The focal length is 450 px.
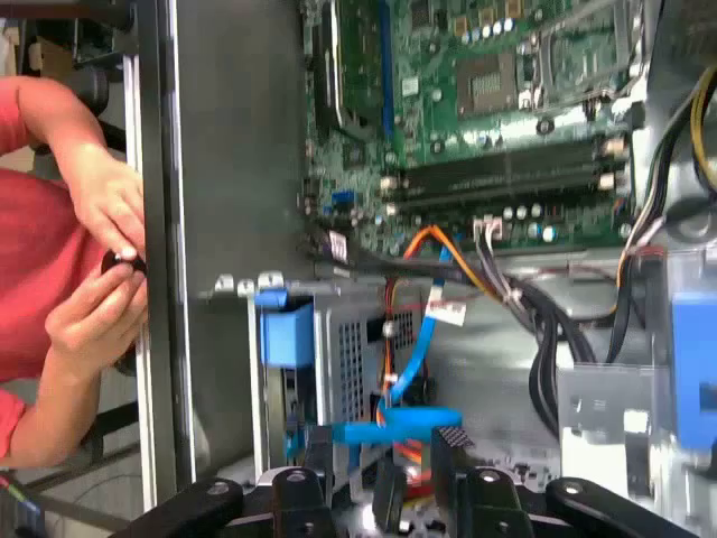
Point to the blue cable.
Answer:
(398, 428)

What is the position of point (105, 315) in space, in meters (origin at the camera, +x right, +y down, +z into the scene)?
(-0.256, 0.042, 0.452)

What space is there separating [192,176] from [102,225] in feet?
0.808

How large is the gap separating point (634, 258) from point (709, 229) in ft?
0.145

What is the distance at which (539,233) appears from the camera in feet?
0.993

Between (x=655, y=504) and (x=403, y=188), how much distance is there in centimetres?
25.4

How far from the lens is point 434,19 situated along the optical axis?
0.336 metres

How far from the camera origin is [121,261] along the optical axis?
0.463 m

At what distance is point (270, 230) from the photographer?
0.352 m

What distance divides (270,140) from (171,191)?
0.410ft

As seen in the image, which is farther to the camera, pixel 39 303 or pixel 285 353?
pixel 39 303

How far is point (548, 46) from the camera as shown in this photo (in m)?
0.296

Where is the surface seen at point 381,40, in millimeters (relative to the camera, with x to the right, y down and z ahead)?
(20, -185, 351)

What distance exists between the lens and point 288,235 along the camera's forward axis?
1.229ft

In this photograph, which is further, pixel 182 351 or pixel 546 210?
pixel 546 210

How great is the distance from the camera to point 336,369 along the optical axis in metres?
0.240

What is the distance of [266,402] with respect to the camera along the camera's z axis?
237mm

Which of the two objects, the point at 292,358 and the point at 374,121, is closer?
the point at 292,358
